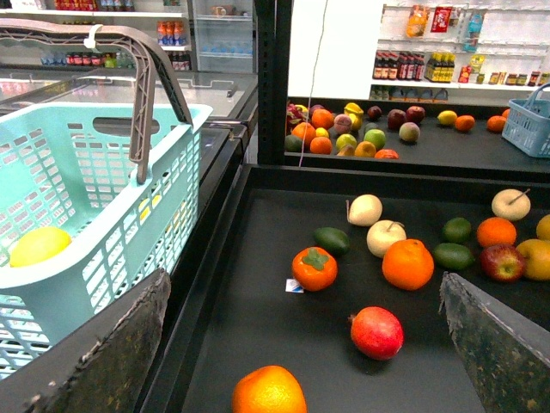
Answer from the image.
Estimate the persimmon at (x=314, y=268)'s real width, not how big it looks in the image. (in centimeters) 8.2
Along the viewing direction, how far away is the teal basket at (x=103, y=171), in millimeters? 552
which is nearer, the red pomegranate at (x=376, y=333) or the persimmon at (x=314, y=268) red pomegranate
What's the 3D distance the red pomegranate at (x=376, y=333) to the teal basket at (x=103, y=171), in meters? 0.498
